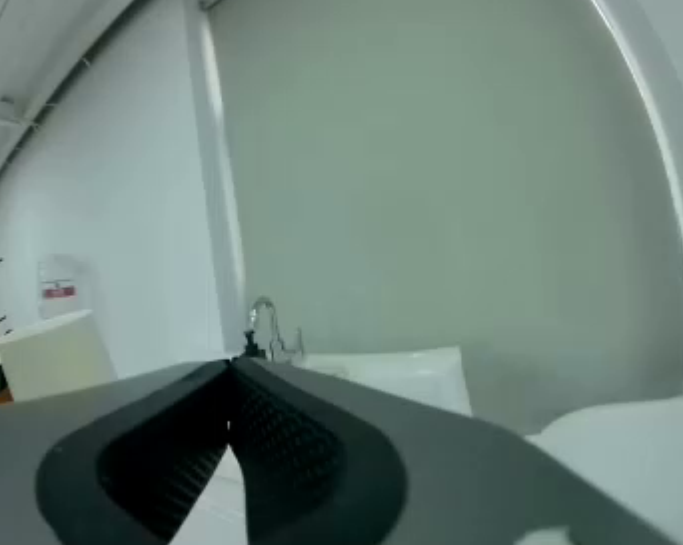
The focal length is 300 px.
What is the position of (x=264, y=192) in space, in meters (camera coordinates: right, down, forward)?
(-0.303, -0.324, 1.177)

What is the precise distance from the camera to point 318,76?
3.478ft

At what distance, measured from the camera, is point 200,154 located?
1083 millimetres

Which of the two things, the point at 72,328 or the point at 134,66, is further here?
the point at 134,66

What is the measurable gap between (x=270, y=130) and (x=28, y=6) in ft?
6.33

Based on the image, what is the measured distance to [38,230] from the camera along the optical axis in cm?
166.3

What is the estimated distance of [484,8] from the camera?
33.95 inches

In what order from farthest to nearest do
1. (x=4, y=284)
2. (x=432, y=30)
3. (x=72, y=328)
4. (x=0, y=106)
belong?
(x=4, y=284), (x=0, y=106), (x=432, y=30), (x=72, y=328)

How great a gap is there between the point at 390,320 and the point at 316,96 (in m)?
0.88

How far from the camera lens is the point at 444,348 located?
3.280 feet

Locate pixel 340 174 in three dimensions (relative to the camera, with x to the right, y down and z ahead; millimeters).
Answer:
(7, -351, 1083)

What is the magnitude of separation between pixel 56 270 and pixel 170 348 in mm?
1005

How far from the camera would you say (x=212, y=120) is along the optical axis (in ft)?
3.82

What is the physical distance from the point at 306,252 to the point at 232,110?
74.4 cm

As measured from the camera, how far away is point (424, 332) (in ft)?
3.47

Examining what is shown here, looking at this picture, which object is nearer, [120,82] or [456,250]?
[456,250]

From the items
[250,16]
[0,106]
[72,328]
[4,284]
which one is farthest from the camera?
[4,284]

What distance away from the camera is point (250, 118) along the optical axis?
1162 millimetres

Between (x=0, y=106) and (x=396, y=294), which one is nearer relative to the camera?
(x=396, y=294)

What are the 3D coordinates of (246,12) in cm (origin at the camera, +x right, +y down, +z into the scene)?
(-37.9, -127.5, 110.4)

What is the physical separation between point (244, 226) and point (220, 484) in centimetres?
93.3

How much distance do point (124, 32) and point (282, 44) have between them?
1.17 meters

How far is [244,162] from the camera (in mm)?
1192
